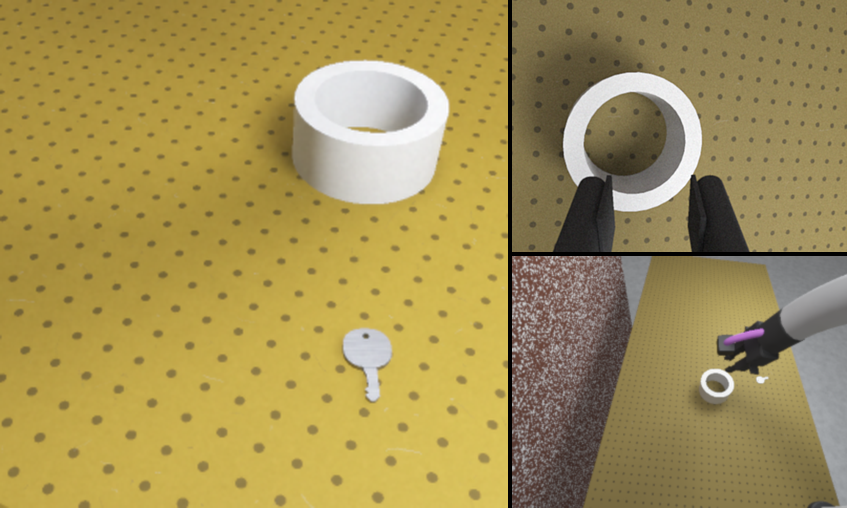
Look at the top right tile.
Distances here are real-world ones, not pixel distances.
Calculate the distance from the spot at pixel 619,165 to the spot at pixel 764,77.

16.6 cm

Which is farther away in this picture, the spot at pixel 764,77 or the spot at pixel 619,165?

The spot at pixel 764,77

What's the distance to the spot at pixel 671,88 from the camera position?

21.5 cm

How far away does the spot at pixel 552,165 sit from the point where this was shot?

23.7 cm

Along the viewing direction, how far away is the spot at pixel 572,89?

23.5 cm

